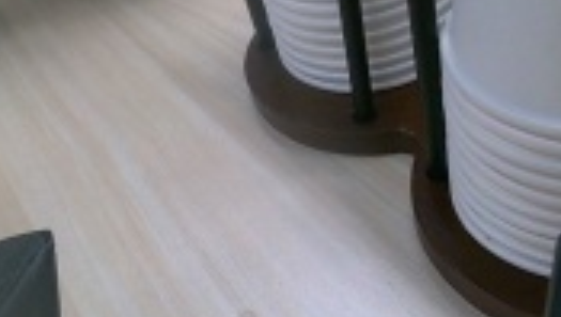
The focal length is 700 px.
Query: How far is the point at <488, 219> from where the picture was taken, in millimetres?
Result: Estimated at 182 mm.
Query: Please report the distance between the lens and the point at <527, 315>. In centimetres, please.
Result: The camera is 17.4 cm from the point at <527, 315>.
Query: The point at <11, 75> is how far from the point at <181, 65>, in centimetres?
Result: The distance is about 9.3 cm.
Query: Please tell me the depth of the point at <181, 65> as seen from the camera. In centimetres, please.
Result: Roughly 31.0 cm.
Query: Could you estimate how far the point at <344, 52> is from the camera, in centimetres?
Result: Approximately 23.7 cm.
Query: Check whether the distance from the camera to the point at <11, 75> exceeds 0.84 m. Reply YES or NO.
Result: NO
